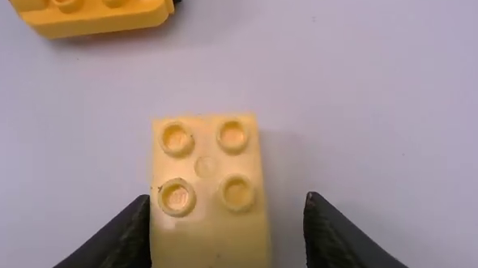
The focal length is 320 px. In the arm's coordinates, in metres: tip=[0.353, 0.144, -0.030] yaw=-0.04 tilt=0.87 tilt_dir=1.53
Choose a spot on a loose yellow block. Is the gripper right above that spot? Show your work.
Loose yellow block: at (211, 245)
Where the gripper would land: (230, 211)
Gap right in the picture: about -0.005 m
Gap up in the picture: about -0.009 m
Picture right, in the arm's axes = (cos(yaw), sin(yaw)) = (cos(-0.04), sin(-0.04)) = (0.999, -0.040)
Picture up, in the arm's axes = (-sin(yaw), cos(yaw)) = (0.040, 0.999)
Move = gap right * picture right + gap up * picture up = -0.005 * (0.999, -0.040) + (-0.009) * (0.040, 0.999) = (-0.005, -0.009) m
Target = tip + move = (0.353, 0.144) + (-0.005, -0.009) = (0.348, 0.135) m
Distance to move = sqrt((-0.005)^2 + (-0.009)^2) = 0.010 m
Lined up (within 0.02 m)? 0.010 < 0.02, so yes
